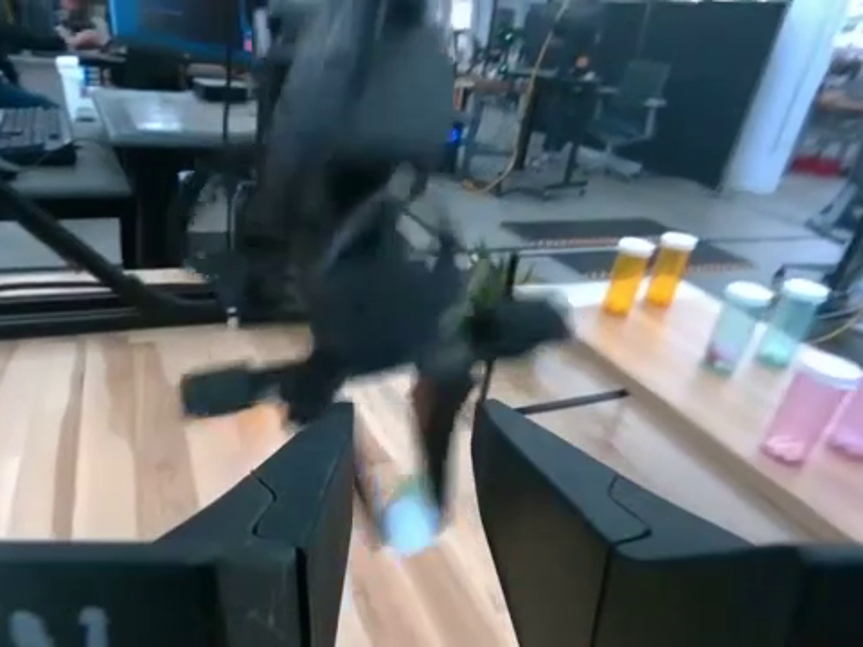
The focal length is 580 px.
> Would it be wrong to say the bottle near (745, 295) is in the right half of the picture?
No
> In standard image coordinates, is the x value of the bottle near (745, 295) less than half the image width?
No
